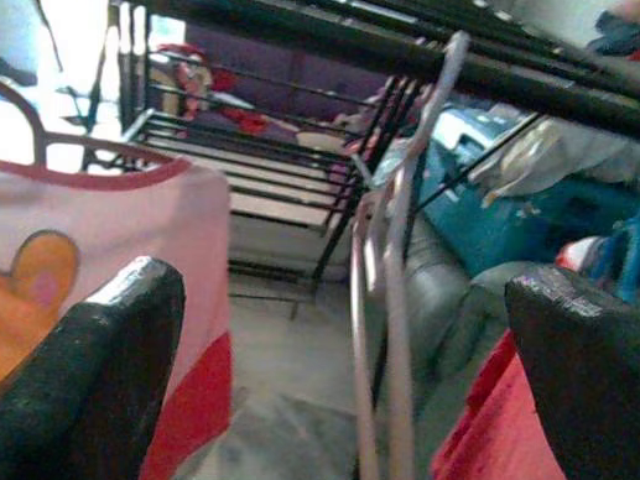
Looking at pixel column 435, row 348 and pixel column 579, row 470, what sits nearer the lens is pixel column 579, row 470.
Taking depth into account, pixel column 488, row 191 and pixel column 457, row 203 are 13.3 cm apart.
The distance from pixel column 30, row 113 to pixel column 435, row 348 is 77.5 cm.
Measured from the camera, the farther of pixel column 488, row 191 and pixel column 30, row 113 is pixel column 488, row 191.
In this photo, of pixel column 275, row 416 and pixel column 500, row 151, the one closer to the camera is pixel column 500, row 151.
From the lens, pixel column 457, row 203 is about 105.9 cm away.
